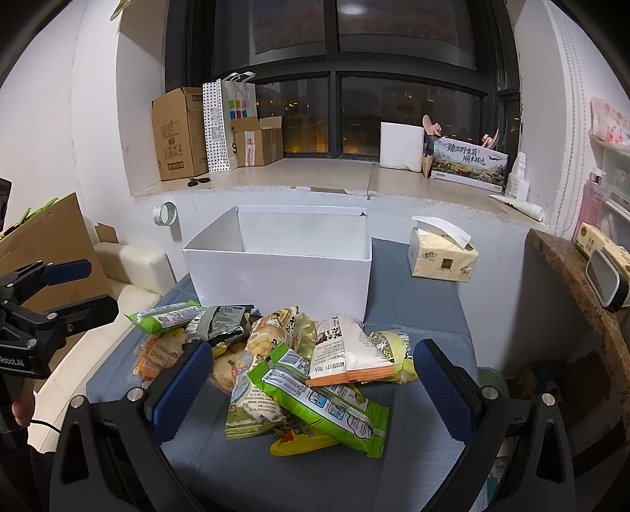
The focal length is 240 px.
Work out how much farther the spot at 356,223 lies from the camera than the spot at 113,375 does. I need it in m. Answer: The gap is 0.212 m.
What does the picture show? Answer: A gripper with blue pads is in front of a heap of packaged snacks and an open white box on a covered table by a window.
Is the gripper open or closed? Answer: The gripper is open.
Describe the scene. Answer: A pile of colourful snack packets lies on a table with a blue-grey cover, in front of an open white box, with a tissue box nearby. Behind it, a windowsill holds cardboard boxes, a bag and a white block beneath a dark-framed window. Black gripper arms with blue pads reach in from the bottom of the view.
